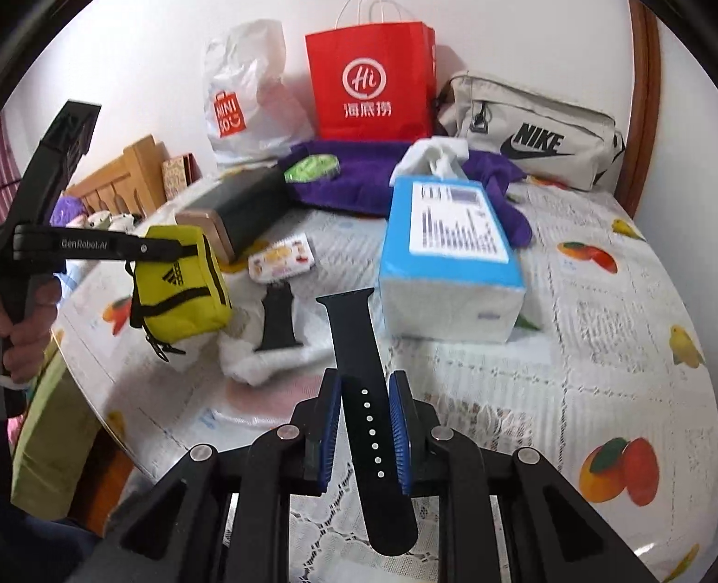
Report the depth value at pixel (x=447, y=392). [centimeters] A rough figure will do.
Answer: It's roughly 16 centimeters from the lens.
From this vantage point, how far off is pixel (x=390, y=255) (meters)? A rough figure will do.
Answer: Its depth is about 0.17 meters.
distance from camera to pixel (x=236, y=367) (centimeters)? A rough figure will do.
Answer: I'd say 16 centimeters.
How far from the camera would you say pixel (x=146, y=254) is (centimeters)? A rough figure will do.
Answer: Somewhere near 17 centimeters.
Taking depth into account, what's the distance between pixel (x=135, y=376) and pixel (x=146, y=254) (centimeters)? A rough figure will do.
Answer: I'd say 11 centimeters.
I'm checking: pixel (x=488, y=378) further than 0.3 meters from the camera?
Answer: No.
